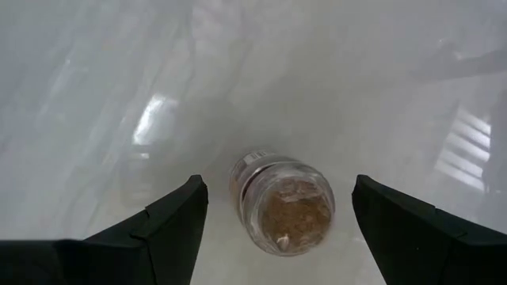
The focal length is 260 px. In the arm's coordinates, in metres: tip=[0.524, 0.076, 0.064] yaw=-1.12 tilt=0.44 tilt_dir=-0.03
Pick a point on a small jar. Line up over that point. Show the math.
Small jar: pixel (284, 207)
Going straight down, the gripper lands at: (279, 189)
Error right in the image: about -0.002 m
Error up in the image: about -0.005 m
Image right, in the arm's axes = (cos(yaw), sin(yaw)) = (cos(-1.12), sin(-1.12)) = (0.436, -0.900)
Image up, in the arm's axes = (-sin(yaw), cos(yaw)) = (0.900, 0.436)
Move = error right * image right + error up * image up = -0.002 * (0.436, -0.900) + (-0.005) * (0.900, 0.436) = (-0.005, 0.000) m
New position = tip + move = (0.524, 0.076) + (-0.005, 0.000) = (0.519, 0.076) m
Length of the move = sqrt((-0.005)^2 + 0.000^2) = 0.005 m
Lined up to begin with (within 0.02 m)? 0.005 < 0.02, so yes
